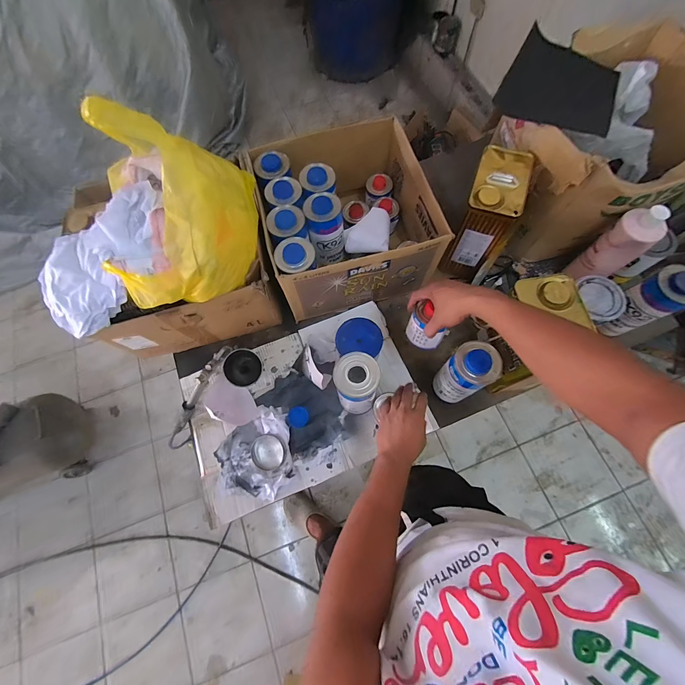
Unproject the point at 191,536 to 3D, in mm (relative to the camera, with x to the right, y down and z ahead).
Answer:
(-600, 768, 1219)

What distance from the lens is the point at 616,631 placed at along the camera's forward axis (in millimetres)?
209

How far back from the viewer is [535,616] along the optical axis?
9.61 inches

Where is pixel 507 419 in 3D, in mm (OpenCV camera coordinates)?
(751, 353, 1403)

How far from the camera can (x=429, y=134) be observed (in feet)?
5.400

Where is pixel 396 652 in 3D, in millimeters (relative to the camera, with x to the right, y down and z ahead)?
(56, 322, 319)

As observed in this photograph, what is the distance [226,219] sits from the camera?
21.83 inches

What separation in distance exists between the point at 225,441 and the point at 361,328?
39.2 cm

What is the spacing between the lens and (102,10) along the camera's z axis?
1.160 m

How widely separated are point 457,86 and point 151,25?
1.556 metres

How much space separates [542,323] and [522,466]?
1154 millimetres

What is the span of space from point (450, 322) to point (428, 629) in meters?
0.384

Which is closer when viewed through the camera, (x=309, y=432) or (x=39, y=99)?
(x=309, y=432)

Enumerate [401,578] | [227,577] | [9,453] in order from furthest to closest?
[227,577] > [9,453] > [401,578]

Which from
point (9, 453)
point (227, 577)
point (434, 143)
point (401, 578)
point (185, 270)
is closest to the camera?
point (401, 578)

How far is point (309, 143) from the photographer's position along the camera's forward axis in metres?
0.743

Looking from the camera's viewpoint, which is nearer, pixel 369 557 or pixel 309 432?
pixel 369 557

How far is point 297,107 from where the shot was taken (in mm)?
2026

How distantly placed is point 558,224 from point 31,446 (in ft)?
5.400

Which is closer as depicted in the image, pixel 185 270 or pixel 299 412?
pixel 185 270

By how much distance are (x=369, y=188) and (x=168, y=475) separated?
1343 millimetres

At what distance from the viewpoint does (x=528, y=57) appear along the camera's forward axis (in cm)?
86.6

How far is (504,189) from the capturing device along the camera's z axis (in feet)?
2.036
